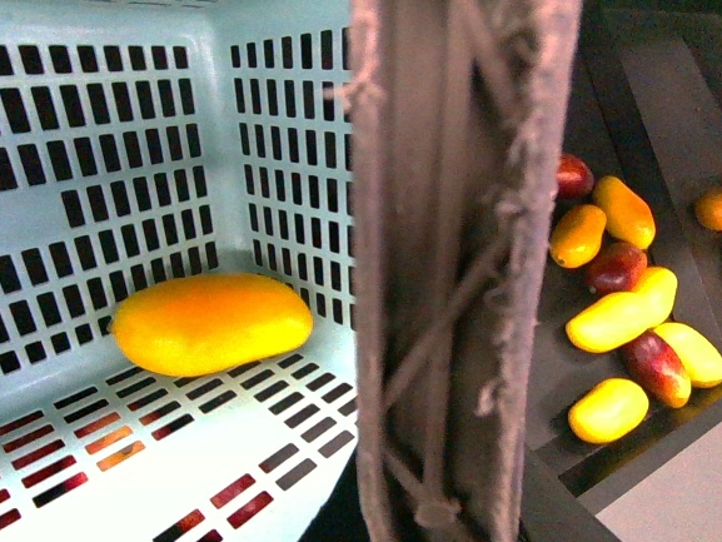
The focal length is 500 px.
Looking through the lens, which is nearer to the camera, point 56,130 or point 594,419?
point 56,130

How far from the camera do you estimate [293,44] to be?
269mm

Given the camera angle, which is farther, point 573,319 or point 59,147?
point 573,319

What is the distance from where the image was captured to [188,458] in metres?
0.27

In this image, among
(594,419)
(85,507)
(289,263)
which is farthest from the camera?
(594,419)

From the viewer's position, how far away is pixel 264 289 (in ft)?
1.04

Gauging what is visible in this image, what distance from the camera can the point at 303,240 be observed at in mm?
319

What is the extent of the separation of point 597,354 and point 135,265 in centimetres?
56.7

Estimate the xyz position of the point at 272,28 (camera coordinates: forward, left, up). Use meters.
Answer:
(0.275, 0.048, 0.131)

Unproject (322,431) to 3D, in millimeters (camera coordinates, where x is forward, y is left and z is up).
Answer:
(280, 22, -91)

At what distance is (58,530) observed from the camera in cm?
23.3

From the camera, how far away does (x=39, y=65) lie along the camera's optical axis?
260 millimetres

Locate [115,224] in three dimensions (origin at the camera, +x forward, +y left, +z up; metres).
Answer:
(0.306, 0.148, 0.028)

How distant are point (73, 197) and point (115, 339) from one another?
8.4cm

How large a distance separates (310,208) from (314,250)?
0.03m

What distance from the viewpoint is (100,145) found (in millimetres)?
288

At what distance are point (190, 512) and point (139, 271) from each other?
0.15m

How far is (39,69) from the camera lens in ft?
0.85

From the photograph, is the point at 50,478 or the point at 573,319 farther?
the point at 573,319

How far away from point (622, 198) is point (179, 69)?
0.60 meters

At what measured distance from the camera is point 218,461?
0.26 m

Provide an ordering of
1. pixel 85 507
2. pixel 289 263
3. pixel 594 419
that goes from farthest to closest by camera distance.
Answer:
1. pixel 594 419
2. pixel 289 263
3. pixel 85 507

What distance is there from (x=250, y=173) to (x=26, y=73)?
0.411 ft
